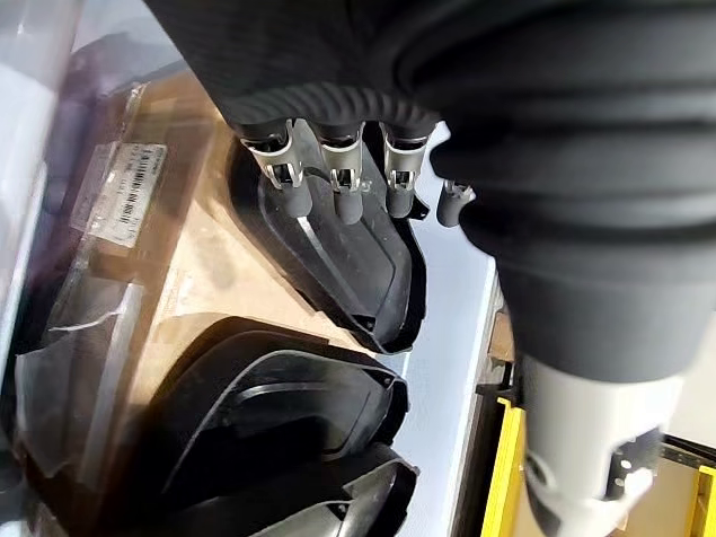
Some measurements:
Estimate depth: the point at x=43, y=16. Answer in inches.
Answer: About 6.9 in.
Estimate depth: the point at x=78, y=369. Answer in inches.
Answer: About 8.8 in.
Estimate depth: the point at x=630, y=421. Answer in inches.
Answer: About 2.2 in.
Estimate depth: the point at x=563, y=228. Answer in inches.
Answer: About 1.9 in.
